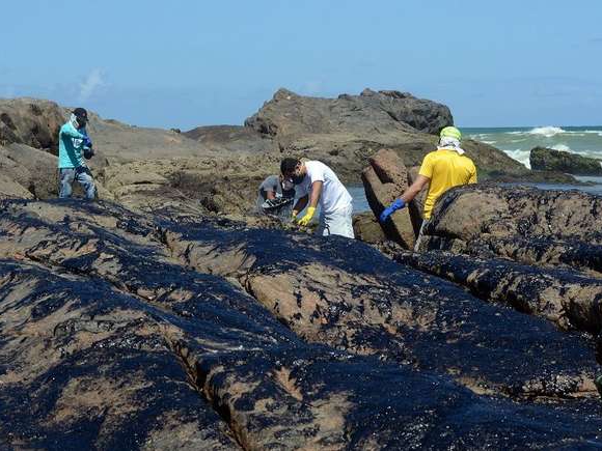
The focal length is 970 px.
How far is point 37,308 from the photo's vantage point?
5.00 m

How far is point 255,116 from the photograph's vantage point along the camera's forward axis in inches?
1842

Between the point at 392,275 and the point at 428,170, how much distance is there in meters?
3.62

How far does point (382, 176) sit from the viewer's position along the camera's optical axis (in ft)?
55.6

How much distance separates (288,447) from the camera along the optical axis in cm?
370

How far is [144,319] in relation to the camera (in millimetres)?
4660

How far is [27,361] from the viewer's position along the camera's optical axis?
176 inches

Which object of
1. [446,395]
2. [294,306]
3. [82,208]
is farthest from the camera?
[82,208]

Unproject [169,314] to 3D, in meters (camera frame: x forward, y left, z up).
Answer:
(5.01, 0.67, -0.46)

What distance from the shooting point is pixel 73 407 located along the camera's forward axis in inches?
159

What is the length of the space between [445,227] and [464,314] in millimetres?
2991

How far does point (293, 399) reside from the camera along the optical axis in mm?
4011

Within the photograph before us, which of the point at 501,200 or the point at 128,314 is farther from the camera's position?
the point at 501,200

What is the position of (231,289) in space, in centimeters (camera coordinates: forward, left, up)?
(571, 40, -38)

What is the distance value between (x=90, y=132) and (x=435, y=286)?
3223 centimetres

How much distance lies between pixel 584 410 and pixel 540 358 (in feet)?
2.25

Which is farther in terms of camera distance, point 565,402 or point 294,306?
point 294,306

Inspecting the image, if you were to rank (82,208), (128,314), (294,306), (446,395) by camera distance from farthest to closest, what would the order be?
1. (82,208)
2. (294,306)
3. (128,314)
4. (446,395)

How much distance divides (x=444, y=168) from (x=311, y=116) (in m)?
37.8

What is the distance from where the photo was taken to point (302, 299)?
5.78m

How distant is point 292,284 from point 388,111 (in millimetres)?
46714

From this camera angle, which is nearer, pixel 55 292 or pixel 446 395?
pixel 446 395

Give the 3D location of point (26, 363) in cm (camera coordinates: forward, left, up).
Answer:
(445, 124, -63)
